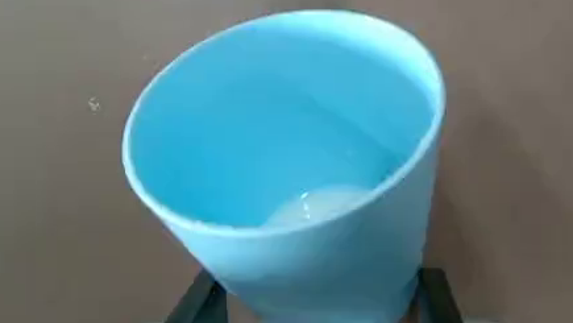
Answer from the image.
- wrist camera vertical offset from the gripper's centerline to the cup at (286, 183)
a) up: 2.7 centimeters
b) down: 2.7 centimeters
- a) up: 2.7 centimeters
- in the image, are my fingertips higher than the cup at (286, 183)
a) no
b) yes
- a) no
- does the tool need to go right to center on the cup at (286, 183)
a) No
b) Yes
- a) No
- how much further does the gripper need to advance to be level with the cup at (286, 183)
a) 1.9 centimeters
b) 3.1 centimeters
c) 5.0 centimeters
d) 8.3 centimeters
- a) 1.9 centimeters
